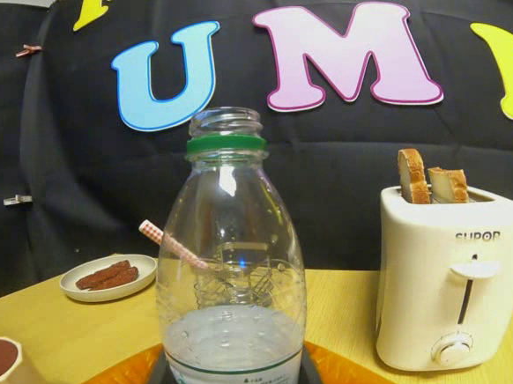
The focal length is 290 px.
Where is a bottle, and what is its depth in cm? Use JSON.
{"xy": [231, 290], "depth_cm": 9.8}
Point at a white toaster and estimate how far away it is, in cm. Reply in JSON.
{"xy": [454, 243], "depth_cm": 14.6}
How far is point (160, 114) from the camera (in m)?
0.606
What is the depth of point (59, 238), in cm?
88.9
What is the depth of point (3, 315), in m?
0.371
